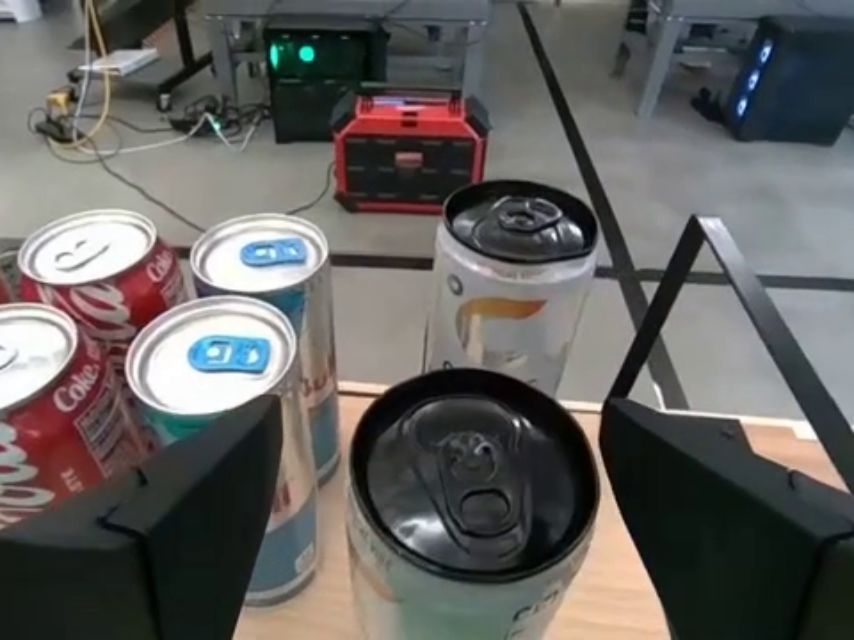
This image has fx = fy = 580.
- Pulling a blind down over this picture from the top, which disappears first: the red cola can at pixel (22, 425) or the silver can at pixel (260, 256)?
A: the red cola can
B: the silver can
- B: the silver can
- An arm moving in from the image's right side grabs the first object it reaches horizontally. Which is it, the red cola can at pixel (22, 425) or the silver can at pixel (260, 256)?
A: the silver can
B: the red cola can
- A: the silver can
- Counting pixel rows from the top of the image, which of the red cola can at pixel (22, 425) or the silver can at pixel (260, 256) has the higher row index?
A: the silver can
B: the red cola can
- B: the red cola can
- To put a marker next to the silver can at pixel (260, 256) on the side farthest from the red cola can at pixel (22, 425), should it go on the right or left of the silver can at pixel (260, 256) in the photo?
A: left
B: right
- B: right
